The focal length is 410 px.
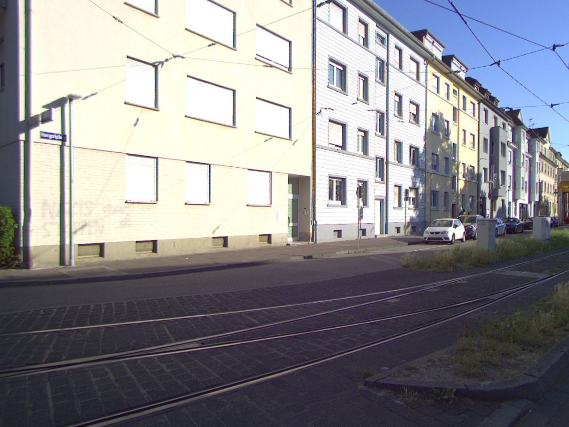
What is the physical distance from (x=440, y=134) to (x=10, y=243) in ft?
103

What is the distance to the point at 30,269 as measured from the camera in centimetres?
1062

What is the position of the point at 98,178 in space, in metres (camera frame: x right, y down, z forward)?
(-5.55, -1.00, 12.22)

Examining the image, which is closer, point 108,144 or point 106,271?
point 106,271

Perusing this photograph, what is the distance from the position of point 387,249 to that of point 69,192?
13.7m

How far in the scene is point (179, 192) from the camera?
14.4 metres

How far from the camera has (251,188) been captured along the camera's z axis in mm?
17141

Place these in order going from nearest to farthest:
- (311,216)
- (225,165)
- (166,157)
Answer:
(166,157) → (225,165) → (311,216)

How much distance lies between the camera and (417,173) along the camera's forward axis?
98.1 ft

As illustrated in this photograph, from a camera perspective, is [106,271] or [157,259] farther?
[157,259]

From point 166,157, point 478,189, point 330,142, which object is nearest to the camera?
point 166,157

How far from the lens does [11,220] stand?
1062 cm

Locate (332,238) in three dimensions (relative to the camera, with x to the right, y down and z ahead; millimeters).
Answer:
(2524, 1265, 21440)

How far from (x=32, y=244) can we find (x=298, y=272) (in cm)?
710

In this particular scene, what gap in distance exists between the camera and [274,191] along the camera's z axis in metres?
18.1

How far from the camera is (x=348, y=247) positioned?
18653 mm

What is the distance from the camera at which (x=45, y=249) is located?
1113cm

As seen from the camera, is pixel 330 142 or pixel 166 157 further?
pixel 330 142

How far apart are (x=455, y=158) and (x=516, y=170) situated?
81.3 ft

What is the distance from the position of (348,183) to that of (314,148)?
359cm

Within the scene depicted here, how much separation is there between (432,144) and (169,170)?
80.4ft

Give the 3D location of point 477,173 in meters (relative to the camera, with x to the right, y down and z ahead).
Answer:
(19.81, -3.99, 41.48)

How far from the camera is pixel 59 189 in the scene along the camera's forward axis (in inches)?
449
